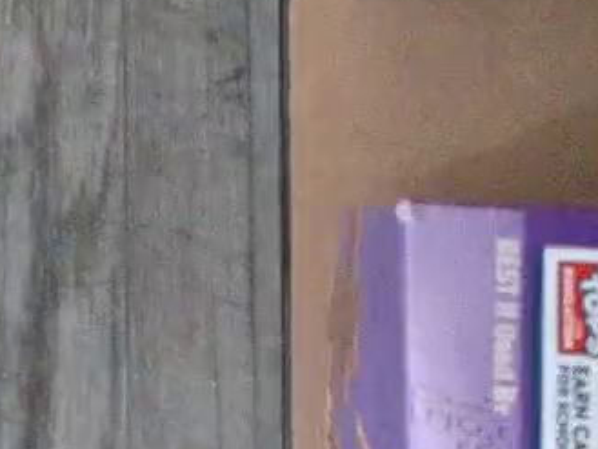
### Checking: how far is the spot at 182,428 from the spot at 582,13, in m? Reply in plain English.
Taking depth into account, the spot at 182,428 and the spot at 582,13 are 0.204 m apart.

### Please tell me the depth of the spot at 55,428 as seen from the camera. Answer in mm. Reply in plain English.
The distance between the lens and the spot at 55,428 is 408 mm.

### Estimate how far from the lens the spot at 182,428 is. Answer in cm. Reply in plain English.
The range from the camera to the spot at 182,428 is 40.9 cm.

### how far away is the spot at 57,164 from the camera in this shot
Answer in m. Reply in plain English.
Seen from the camera, the spot at 57,164 lies at a depth of 0.409 m.

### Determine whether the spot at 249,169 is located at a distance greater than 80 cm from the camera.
No

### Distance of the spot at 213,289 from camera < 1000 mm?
Yes

